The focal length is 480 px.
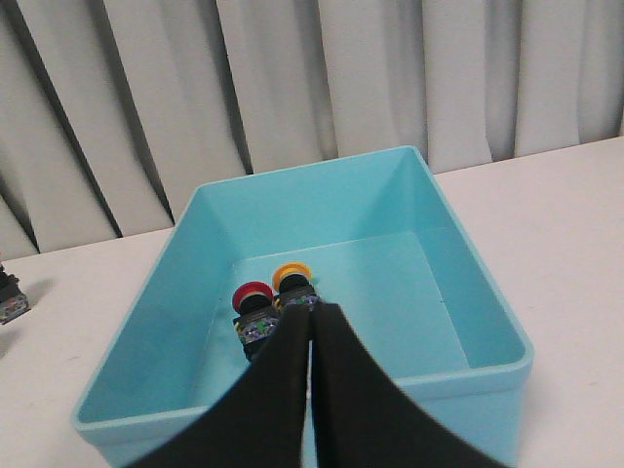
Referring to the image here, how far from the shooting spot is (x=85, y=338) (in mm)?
505

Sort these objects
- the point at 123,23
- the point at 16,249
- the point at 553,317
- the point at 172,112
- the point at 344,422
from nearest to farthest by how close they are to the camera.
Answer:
the point at 344,422 < the point at 553,317 < the point at 123,23 < the point at 172,112 < the point at 16,249

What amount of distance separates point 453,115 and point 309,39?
0.691 feet

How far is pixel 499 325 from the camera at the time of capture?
0.27 meters

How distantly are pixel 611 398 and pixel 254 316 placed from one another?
25.9 cm

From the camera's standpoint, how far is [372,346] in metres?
0.40

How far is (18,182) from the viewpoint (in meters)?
0.65

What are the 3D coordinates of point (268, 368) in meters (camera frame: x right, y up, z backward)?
(-0.007, -0.025, -0.082)

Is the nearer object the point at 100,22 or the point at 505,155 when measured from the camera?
the point at 100,22

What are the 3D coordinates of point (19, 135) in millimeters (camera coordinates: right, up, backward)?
(-360, 109, -604)

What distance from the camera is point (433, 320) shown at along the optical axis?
15.83 inches

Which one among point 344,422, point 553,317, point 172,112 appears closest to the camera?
point 344,422

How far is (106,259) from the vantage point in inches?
25.41

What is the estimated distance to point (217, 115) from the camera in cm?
61.5

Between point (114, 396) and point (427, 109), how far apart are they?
1.644 ft

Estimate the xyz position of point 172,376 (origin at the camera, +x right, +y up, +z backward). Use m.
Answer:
(-0.101, -0.114, -0.358)

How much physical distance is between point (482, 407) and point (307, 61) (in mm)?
472

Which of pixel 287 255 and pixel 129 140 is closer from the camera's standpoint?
pixel 287 255

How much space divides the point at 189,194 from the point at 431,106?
344 mm

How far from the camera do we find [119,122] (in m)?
0.61

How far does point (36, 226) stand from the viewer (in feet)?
2.23

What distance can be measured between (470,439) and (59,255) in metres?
0.61

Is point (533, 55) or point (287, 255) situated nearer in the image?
point (287, 255)
